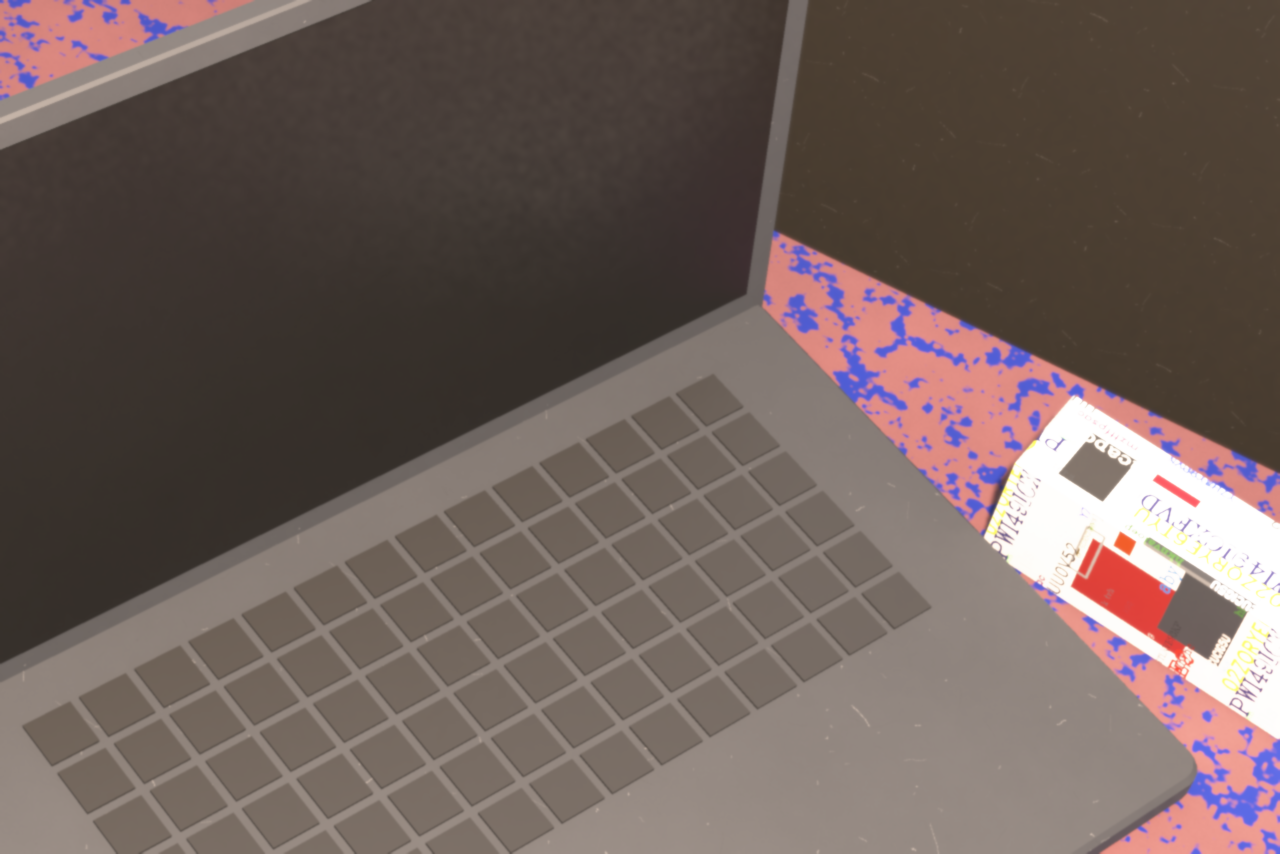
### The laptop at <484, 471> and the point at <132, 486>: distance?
~136mm

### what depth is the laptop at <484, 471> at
~991mm

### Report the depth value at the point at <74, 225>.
~814mm

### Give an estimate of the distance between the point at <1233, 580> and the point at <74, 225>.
~382mm

